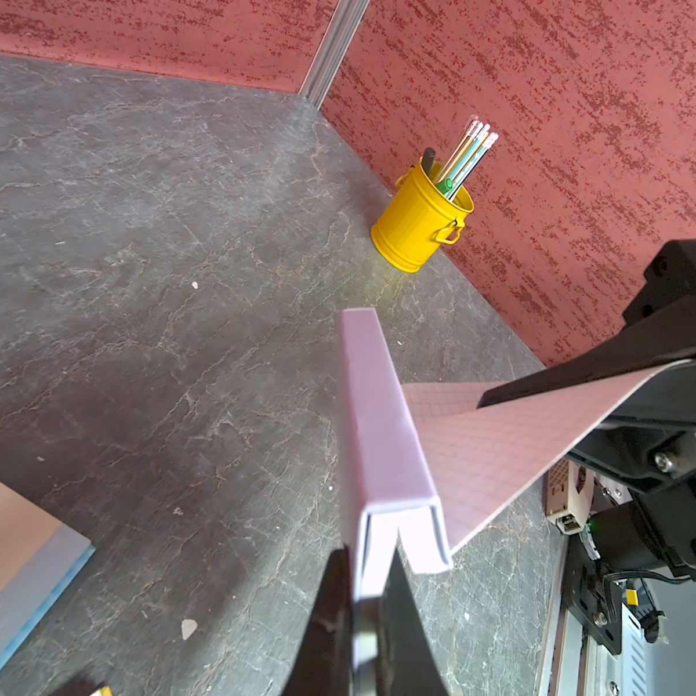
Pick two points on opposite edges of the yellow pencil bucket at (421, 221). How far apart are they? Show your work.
Actual size ≈ 11.1 cm
Opposite edges: (397, 267), (438, 191)
Apparent size = sqrt((438 - 397)^2 + (267 - 191)^2) = 86 px
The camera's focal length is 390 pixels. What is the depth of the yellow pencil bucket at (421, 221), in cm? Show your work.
Depth = focal length * actual size / apparent size = 390 * 11.1 / 86 = 50.3 cm
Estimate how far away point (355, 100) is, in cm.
74.1
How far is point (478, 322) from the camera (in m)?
0.611
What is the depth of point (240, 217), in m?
0.433
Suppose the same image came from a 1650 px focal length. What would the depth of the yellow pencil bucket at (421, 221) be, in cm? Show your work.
Depth = focal length * actual size / apparent size = 1650 * 11.1 / 86 = 213.0 cm
